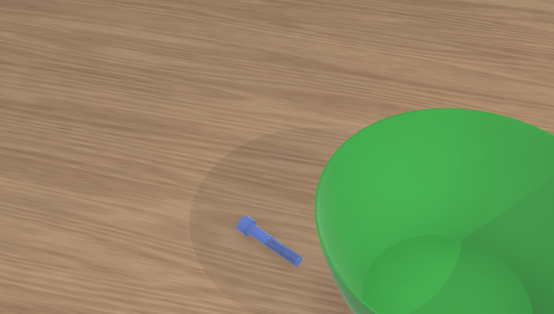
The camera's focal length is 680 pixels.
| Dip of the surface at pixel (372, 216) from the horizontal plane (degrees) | 66° |
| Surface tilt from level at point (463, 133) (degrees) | 73° |
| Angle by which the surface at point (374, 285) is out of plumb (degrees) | 90° |
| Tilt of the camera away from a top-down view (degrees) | 45° |
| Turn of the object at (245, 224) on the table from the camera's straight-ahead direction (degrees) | 50° |
